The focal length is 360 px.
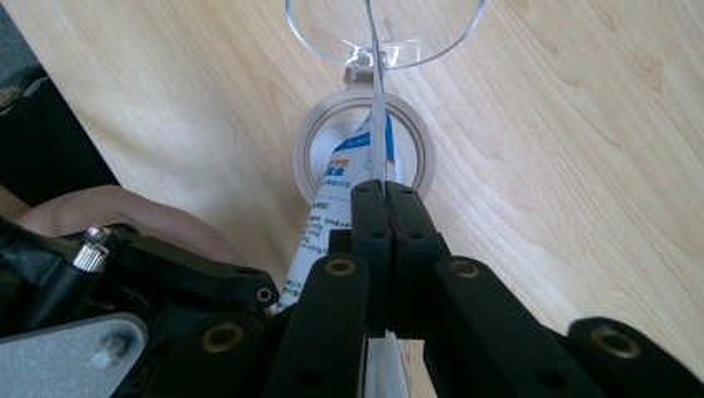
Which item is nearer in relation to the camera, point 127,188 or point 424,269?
point 424,269

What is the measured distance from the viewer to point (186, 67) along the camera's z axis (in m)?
0.282

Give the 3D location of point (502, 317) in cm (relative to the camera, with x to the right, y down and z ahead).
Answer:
(2.5, 2.0, 6.0)

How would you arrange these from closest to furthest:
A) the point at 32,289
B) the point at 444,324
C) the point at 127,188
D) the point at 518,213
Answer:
the point at 444,324 → the point at 32,289 → the point at 127,188 → the point at 518,213

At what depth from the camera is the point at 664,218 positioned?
31.0 cm

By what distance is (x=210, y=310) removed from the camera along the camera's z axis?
0.438 ft

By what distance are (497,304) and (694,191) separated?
0.371m

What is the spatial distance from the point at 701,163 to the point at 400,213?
0.368 m

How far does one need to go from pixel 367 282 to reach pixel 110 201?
15.2 centimetres

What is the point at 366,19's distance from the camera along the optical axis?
0.971ft

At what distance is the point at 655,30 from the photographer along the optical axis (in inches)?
12.46

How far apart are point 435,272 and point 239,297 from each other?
8.6 centimetres

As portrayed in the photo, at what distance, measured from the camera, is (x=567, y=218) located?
302mm

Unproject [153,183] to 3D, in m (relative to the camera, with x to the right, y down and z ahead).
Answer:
(-0.152, -0.012, 0.277)

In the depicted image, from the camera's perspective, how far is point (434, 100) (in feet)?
0.975

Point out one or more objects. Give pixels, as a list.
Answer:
- clear cup [387, 33]
- round beige ring [419, 136]
- pouch [337, 199]

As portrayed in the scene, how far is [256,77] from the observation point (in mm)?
286

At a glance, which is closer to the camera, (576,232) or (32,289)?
(32,289)
